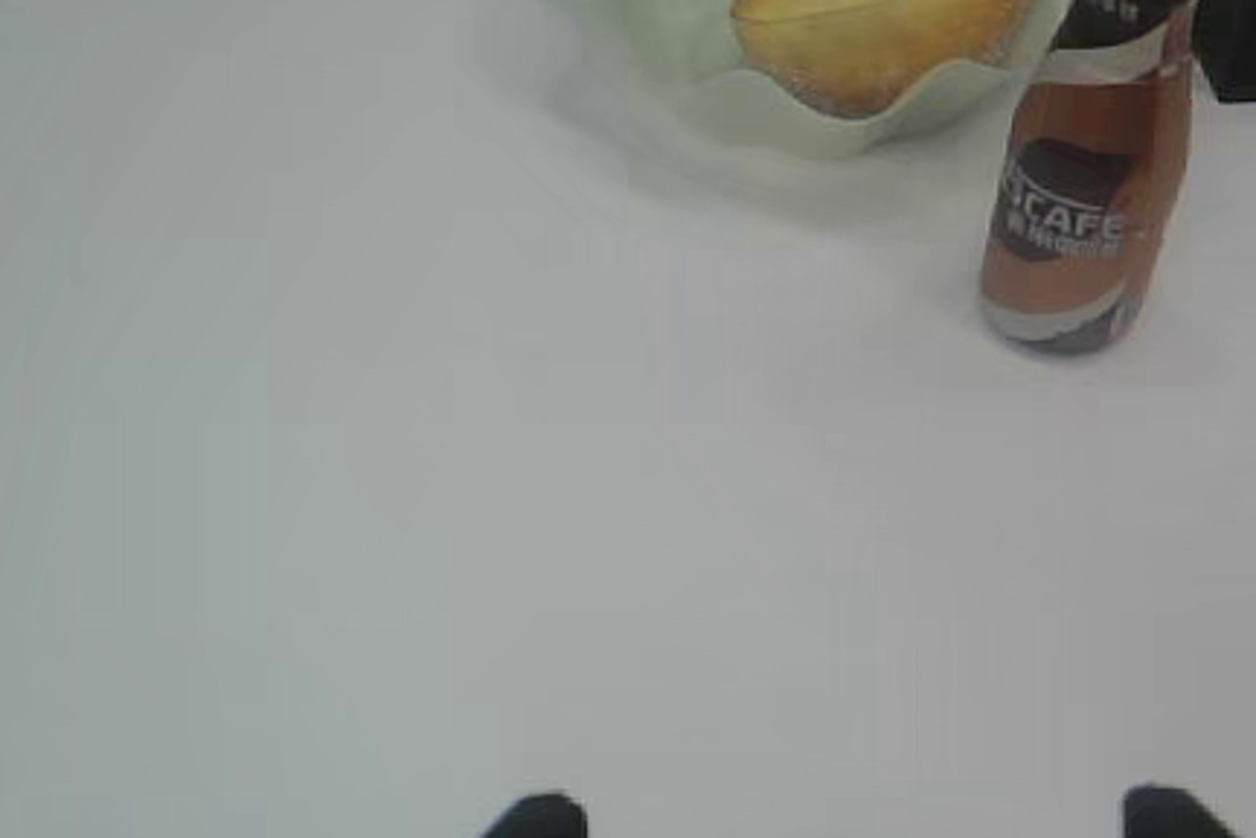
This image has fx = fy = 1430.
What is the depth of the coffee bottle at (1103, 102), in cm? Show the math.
Real size: about 4.8 cm
Edge pixels: (1030, 87), (1186, 121)
Apparent size = sqrt((1186 - 1030)^2 + (121 - 87)^2) = 160 px
Depth = focal length * real size / apparent size = 1430 * 4.8 / 160 = 42.9 cm
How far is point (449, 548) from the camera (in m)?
0.433
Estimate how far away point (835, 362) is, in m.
0.493
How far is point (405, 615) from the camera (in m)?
0.418
